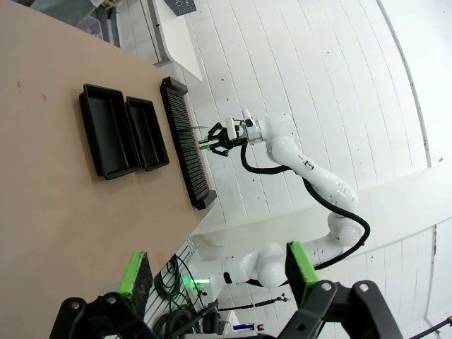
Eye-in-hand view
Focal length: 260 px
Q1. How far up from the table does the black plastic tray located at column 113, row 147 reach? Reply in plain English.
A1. It stands 1.1 inches high.

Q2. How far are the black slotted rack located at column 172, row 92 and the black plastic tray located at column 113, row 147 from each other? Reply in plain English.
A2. Roughly 17.8 inches.

